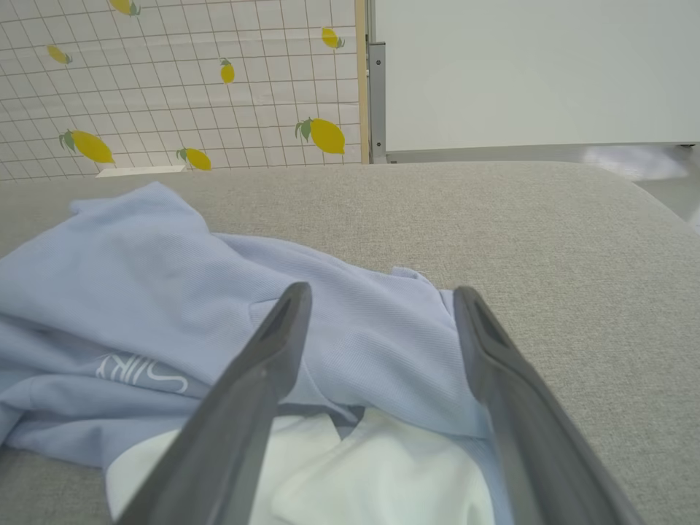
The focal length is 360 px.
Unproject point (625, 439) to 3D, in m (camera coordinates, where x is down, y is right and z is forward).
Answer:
(0.092, 0.143, 0.175)

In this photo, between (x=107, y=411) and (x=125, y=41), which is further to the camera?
(x=125, y=41)

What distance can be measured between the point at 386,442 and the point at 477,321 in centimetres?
10.0

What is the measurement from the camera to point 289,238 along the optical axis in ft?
1.000

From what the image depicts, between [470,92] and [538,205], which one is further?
[470,92]

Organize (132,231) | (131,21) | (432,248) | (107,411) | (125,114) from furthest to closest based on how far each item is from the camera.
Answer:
(125,114)
(131,21)
(432,248)
(132,231)
(107,411)

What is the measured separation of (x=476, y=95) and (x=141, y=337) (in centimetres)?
105.3

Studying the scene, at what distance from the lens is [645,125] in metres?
1.034

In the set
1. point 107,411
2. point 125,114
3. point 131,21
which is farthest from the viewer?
point 125,114

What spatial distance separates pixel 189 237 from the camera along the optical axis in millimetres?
233

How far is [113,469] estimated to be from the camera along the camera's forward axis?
159 millimetres

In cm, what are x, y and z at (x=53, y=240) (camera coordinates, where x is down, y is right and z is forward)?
(-1.4, -19.0, 23.4)

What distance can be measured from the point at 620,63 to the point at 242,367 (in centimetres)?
127.7

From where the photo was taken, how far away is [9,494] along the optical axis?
0.555 ft

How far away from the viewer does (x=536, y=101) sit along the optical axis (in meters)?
0.996

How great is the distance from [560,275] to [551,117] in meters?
0.988

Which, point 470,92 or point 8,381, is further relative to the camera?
point 470,92

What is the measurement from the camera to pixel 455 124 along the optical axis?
1.045 meters

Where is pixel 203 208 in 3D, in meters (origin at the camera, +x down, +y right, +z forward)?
(-0.052, -0.139, 0.351)

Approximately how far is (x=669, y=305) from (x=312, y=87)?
2.567ft

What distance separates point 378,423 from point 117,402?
0.435 feet

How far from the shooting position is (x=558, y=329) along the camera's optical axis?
225 millimetres

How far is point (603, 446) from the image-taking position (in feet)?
0.569
